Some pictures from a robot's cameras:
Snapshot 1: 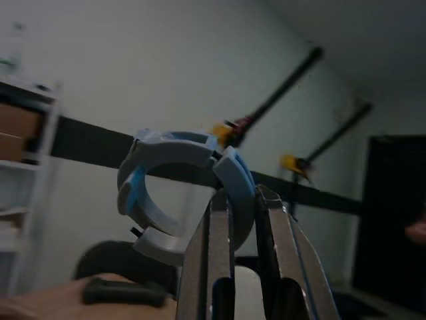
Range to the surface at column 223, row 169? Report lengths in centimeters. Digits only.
10.1
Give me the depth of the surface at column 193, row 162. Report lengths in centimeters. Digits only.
10.9
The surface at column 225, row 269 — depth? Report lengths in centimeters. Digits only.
6.6
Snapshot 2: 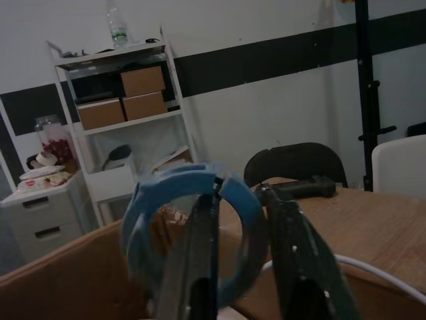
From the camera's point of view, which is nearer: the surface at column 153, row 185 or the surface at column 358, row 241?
surface at column 153, row 185
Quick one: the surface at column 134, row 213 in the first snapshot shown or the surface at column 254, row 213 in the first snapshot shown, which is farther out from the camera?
surface at column 134, row 213 in the first snapshot shown
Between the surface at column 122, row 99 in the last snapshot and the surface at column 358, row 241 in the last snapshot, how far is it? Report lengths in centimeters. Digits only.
124.8
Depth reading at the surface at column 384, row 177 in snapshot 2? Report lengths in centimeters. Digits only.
82.8
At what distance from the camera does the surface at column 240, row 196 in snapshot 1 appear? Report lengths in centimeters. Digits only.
10.3
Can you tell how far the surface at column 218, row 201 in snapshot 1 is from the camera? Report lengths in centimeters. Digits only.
9.1
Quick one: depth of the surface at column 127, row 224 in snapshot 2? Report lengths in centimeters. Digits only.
9.7
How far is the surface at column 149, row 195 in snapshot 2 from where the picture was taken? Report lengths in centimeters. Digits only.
9.5
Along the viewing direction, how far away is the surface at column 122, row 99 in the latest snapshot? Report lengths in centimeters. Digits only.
138.0
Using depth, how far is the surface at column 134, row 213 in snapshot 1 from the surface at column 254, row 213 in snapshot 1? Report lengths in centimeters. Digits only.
5.5
